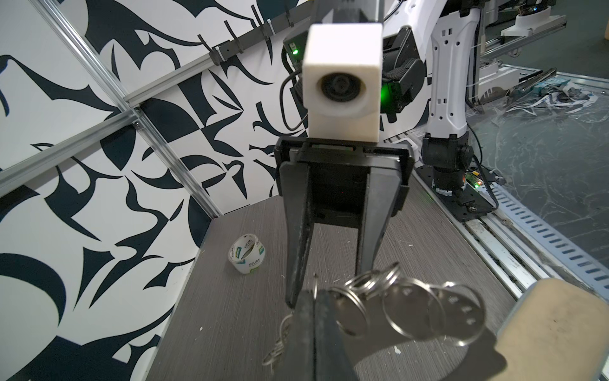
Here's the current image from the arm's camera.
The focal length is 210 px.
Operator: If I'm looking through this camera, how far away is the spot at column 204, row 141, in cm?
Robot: 73.1 centimeters
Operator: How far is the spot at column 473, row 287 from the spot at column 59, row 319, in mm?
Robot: 734 millimeters
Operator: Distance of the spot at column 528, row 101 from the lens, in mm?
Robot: 642 millimeters
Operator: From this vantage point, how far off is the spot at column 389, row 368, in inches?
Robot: 12.4 inches
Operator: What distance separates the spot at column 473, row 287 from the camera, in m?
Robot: 0.355 meters
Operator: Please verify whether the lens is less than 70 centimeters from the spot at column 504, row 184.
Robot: yes
